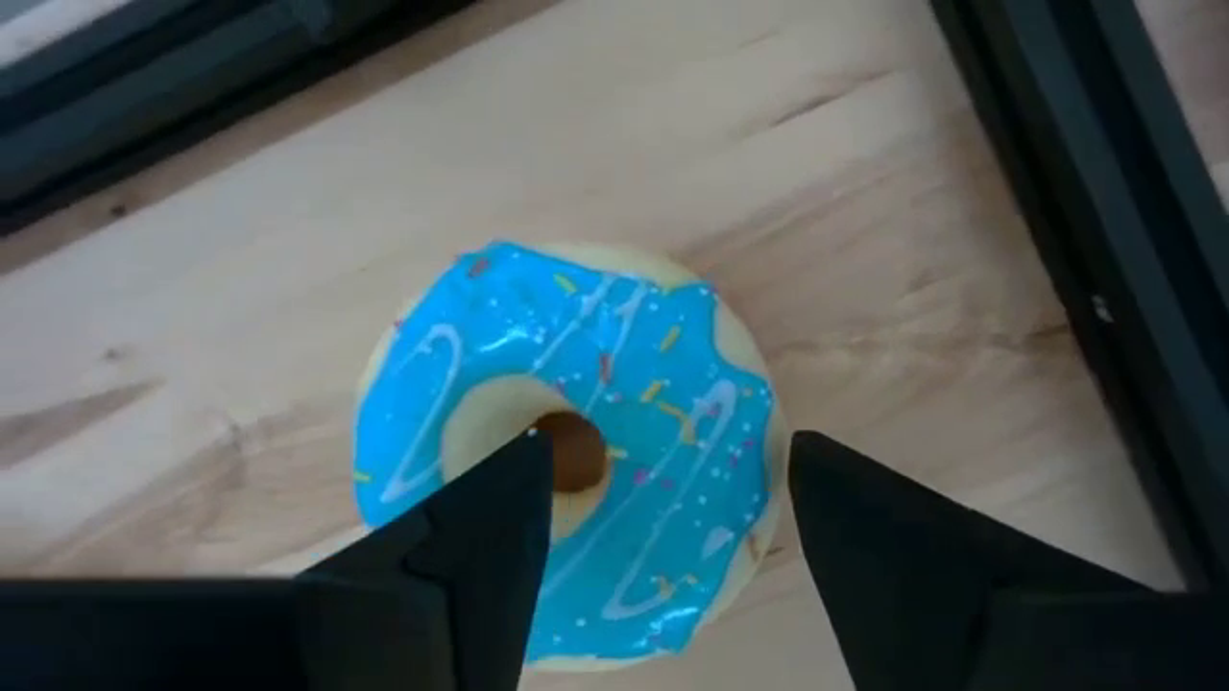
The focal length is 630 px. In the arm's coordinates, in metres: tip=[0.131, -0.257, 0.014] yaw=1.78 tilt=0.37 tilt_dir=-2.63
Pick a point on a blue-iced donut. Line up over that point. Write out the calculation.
Blue-iced donut: pixel (567, 442)
Going straight down, the gripper lands at: (678, 454)
Offset right in the image ≈ -0.020 m
Offset up in the image ≈ 0.000 m
Image right, in the arm's axes = (cos(yaw), sin(yaw)) = (cos(1.78), sin(1.78)) = (-0.208, 0.978)
Image up, in the arm's axes = (-sin(yaw), cos(yaw)) = (-0.978, -0.208)
Move = offset right × image right + offset up × image up = -0.020 × (-0.208, 0.978) + 0.000 × (-0.978, -0.208) = (0.004, -0.020) m
New position = tip + move = (0.131, -0.257) + (0.004, -0.020) = (0.135, -0.277) m
Length of the move = √(0.004² + (-0.020)²) = 0.02040 m
Lined up to begin with (within 0.02 m)? 0.02040 ≥ 0.02, so no
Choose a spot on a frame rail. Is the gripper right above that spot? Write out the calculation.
Frame rail: pixel (1076, 212)
Going straight down, the gripper lands at: (678, 454)
Offset right in the image ≈ 0.075 m
Offset up in the image ≈ 0.044 m
Image right, in the arm's axes = (cos(yaw), sin(yaw)) = (cos(1.78), sin(1.78)) = (-0.208, 0.978)
Image up, in the arm's axes = (-sin(yaw), cos(yaw)) = (-0.978, -0.208)
Move = offset right × image right + offset up × image up = 0.075 × (-0.208, 0.978) + 0.044 × (-0.978, -0.208) = (-0.059, 0.064) m
New position = tip + move = (0.131, -0.257) + (-0.059, 0.064) = (0.072, -0.193) m
Length of the move = √((-0.059)² + 0.064²) = 0.087 m
Lined up (within 0.02 m)? 0.087 ≥ 0.02, so no
